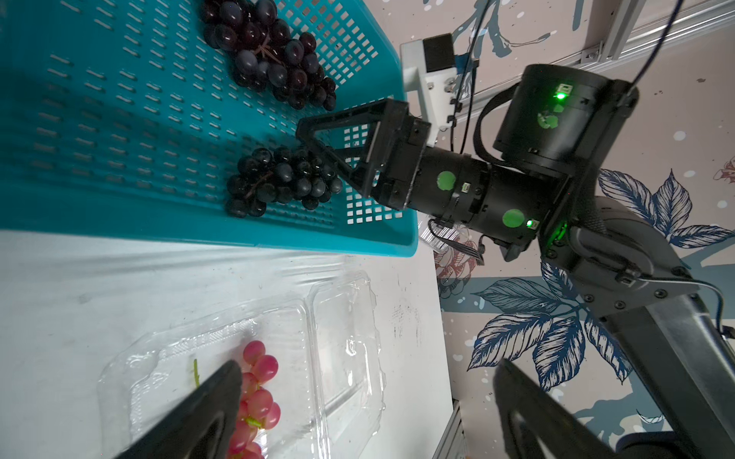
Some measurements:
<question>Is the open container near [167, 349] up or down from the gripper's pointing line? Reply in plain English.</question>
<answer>Move the gripper down.</answer>
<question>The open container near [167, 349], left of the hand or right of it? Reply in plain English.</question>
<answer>The open container near [167, 349]? left.</answer>
